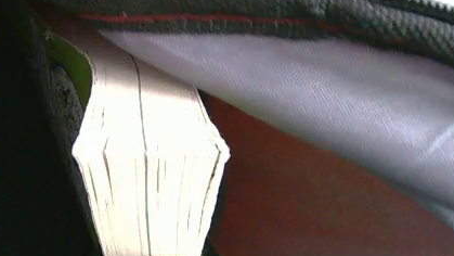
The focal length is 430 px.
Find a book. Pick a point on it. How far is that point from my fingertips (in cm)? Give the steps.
Where the fingertips would meet: pixel (159, 243), depth ≈ 14.9 cm
Book: pixel (150, 152), depth ≈ 8.7 cm
Forward = object depth - fingertip depth = 8.7 - 14.9 = -6.2 cm
Right of the fingertips ≈ 0.1 cm
Down from the fingertips ≈ -2.6 cm
Distance = √(forward² + right² + down²) = √((-6.2)² + 0.1² + (-2.6)²) = 6.7 cm
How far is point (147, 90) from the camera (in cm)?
10.3
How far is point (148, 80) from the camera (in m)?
0.106
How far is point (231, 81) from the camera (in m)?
0.098
